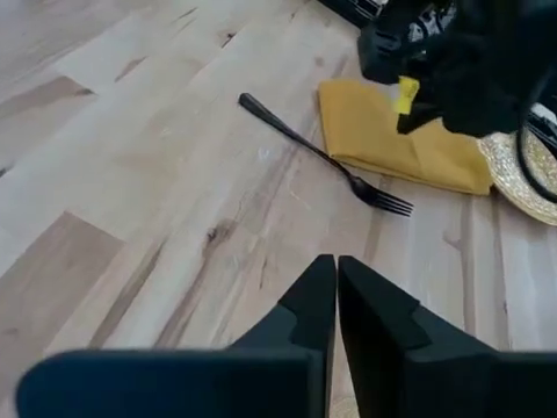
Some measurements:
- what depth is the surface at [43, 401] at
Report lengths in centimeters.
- 3.6 cm from the camera.
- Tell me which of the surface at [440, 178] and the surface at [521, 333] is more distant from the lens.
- The surface at [440, 178], by depth.
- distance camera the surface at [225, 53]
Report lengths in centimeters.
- Roughly 40.9 cm from the viewpoint.
